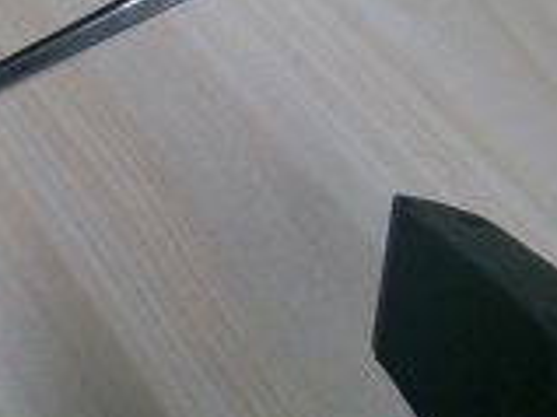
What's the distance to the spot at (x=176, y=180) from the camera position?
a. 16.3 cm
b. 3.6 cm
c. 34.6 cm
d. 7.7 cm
a
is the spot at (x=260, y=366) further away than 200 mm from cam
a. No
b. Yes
a
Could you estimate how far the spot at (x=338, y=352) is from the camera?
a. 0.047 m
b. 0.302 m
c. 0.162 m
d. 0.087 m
c
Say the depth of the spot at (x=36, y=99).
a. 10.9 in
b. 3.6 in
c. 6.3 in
c
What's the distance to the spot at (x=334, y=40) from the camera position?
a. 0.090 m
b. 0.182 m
b
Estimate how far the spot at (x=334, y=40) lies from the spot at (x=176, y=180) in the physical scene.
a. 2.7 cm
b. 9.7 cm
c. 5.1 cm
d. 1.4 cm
c
